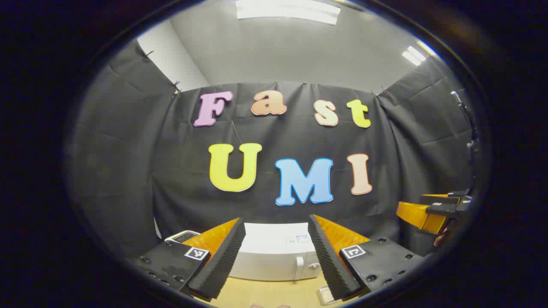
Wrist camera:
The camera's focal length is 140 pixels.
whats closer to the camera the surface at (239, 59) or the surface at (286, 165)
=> The surface at (286, 165) is closer to the camera.
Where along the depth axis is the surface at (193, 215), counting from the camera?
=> It's about 71.2cm away.
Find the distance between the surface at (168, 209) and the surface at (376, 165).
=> About 158.3cm, straight-line.
